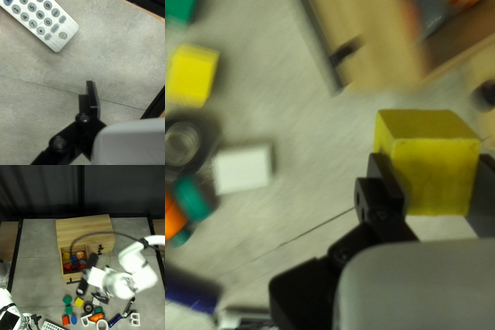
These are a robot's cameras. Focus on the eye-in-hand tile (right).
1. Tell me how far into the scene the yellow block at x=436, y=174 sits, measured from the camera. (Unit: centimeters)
15.3cm.
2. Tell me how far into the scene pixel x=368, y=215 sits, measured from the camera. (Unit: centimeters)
11.8cm.
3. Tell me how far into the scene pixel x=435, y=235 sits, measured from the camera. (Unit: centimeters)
46.3cm.
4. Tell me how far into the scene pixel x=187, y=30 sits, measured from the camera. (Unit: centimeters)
29.6cm.
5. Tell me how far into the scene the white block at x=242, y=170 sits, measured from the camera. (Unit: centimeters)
32.0cm.
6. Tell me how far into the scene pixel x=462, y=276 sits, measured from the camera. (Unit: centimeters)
7.6cm.
